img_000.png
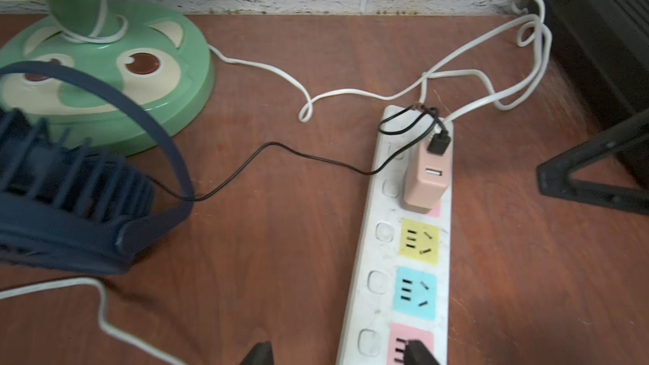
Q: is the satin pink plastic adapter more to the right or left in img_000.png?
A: Right
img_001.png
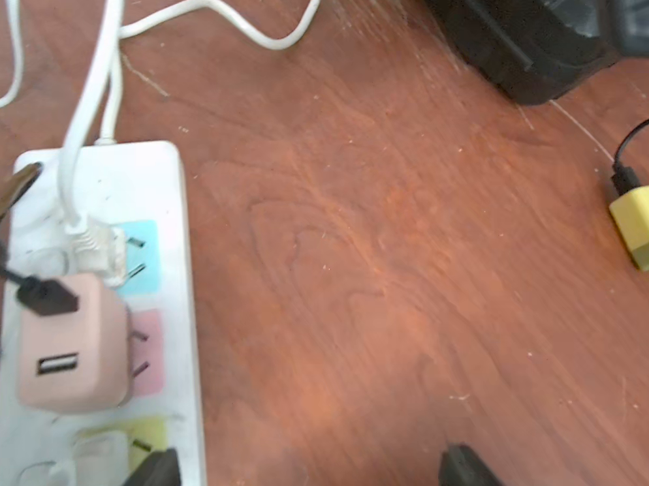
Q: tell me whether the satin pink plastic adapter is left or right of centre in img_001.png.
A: Left
